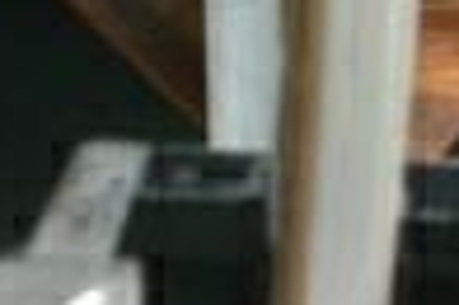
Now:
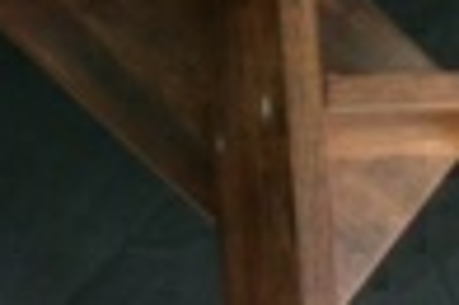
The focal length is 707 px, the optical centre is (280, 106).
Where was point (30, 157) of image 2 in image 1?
[48, 124]
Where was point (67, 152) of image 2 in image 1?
[85, 119]
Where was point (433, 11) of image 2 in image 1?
out of view
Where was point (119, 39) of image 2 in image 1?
out of view
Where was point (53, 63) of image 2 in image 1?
out of view
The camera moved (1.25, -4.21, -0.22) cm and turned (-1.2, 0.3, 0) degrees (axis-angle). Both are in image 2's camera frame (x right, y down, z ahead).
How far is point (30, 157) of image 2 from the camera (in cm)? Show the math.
Same point in image 1: (48, 124)
Lens distortion: small
Without the rotation = (48, 124) rotated by (1.2, -0.3, 0) degrees = (44, 109)
Disparity in y = 109 - 157 = -48 px
Pixels from centre = 109 - 106 = 3 px
Depth = (focal length * move down - pixels from centre * move ahead) / disparity = (707 * (-4.21) - 3 * (-0.22)) / (-48) = (-2976.47 - (-0.66)) / (-48) = -2975.81 / (-48) = 62.0 cm
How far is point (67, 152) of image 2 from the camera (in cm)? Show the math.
Same point in image 1: (85, 119)
Lens distortion: small
Without the rotation = (85, 119) rotated by (1.2, -0.3, 0) degrees = (81, 104)
Disparity in y = 104 - 152 = -48 px
Pixels from centre = 104 - 106 = -2 px
Depth = (focal length * move down - pixels from centre * move ahead) / disparity = (707 * (-4.21) - (-2) * (-0.22)) / (-48) = (-2976.47 - 0.44) / (-48) = -2976.91 / (-48) = 62.0 cm
